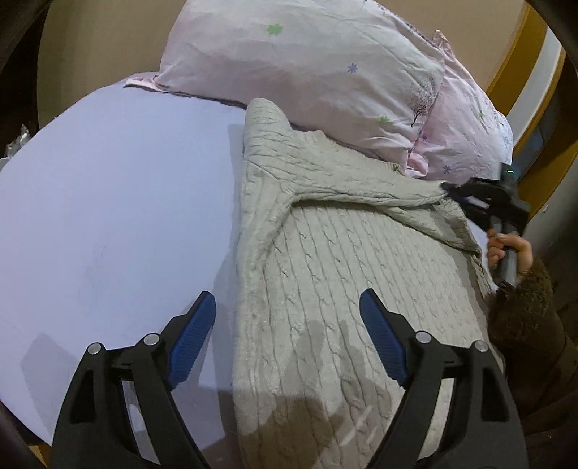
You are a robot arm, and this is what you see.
What is the distance between the camera and the spot at pixel (x=228, y=335) in centimetres? Round it. 11 centimetres
Point to a pale lilac bed sheet, then give the depth in centimetres. (x=107, y=202), 12 centimetres
Range to the spot at pixel (x=389, y=410) in centimetres? Round it. 10 centimetres
